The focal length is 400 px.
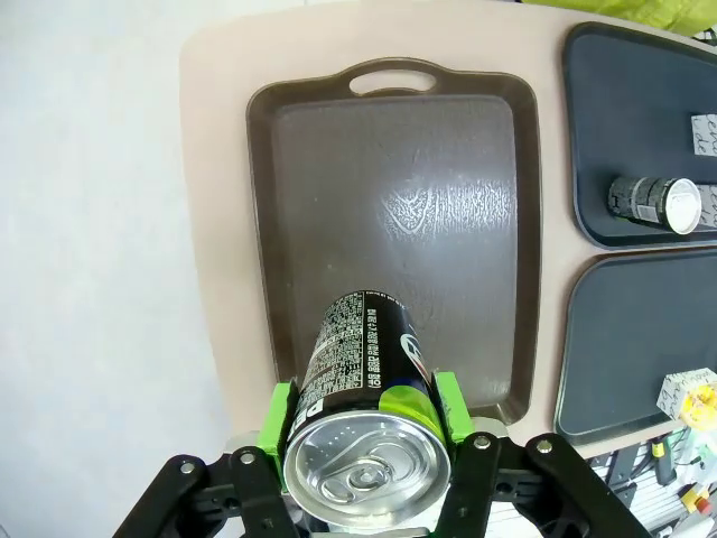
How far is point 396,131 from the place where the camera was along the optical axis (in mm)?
378

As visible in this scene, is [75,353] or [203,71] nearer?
[203,71]

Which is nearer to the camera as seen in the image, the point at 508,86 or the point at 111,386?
the point at 508,86

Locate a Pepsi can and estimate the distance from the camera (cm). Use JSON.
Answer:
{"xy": [361, 337], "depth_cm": 14.7}

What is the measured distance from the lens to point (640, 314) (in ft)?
1.45

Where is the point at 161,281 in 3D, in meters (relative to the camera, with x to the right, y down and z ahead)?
(-0.231, -0.009, 0.418)

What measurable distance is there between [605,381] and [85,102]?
73.8cm

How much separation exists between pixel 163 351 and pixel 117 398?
11.8 cm

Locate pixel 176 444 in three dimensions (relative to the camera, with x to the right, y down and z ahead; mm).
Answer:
(-258, 210, 482)

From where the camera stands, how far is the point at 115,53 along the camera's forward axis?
0.34m

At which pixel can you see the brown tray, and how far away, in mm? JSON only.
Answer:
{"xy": [392, 168], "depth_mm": 388}

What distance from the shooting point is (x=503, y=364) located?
45.0cm

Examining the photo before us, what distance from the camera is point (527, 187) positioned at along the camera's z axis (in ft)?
1.26

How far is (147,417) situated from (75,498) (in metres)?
0.31

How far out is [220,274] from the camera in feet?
1.37

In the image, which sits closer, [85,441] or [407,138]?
[407,138]

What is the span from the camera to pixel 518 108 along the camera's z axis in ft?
1.20

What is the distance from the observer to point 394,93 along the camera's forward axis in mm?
367

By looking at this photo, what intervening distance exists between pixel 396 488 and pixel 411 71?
1.221 ft
